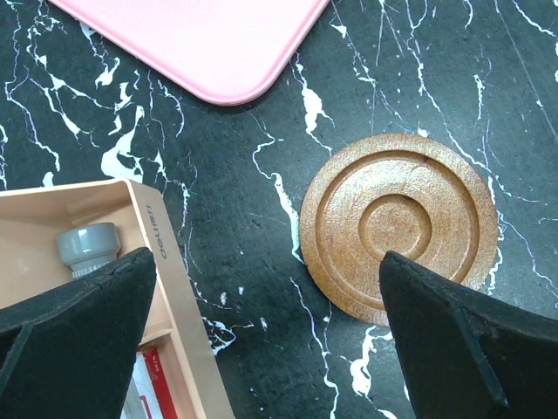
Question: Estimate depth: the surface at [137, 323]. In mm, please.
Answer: 129

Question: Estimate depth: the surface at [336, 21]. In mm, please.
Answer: 237

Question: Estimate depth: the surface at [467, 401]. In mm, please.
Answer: 85

